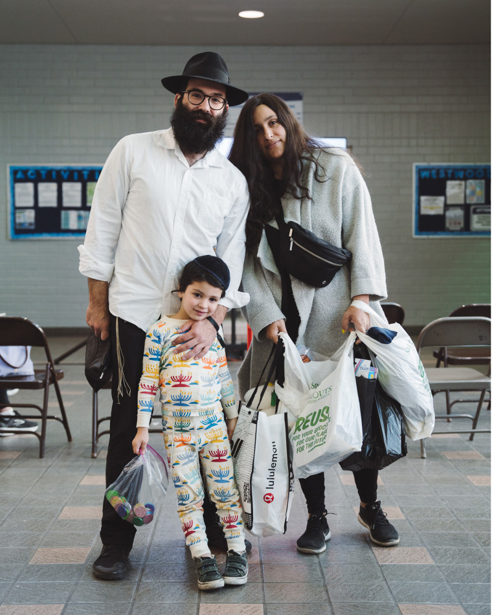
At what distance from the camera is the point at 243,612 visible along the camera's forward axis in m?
1.95

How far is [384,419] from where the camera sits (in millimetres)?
2168

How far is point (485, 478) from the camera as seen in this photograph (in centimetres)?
320

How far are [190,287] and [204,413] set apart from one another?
0.41 m

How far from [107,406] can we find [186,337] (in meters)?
2.82

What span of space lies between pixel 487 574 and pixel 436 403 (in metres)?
2.63

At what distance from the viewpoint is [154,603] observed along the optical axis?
200 cm

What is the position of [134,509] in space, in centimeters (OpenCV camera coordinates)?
(-37, 66, 211)

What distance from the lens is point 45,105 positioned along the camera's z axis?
26.0 ft

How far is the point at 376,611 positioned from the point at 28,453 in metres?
2.32

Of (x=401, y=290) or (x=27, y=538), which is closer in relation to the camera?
(x=27, y=538)

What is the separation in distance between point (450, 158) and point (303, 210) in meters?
6.55

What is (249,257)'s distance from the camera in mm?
2340

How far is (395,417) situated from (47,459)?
2112 millimetres

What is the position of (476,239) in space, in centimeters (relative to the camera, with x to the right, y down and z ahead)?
(294, -87, 820)

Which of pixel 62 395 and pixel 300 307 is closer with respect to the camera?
pixel 300 307

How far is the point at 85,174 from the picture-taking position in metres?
7.99

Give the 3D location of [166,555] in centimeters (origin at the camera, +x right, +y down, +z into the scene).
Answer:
(-29, 91, 235)

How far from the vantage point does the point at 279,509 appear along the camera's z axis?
2062mm

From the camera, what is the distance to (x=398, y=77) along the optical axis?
7980 mm

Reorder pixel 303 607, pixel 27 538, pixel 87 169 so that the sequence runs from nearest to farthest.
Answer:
pixel 303 607 → pixel 27 538 → pixel 87 169

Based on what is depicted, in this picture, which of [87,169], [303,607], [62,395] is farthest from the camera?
[87,169]

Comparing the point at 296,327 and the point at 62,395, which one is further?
the point at 62,395
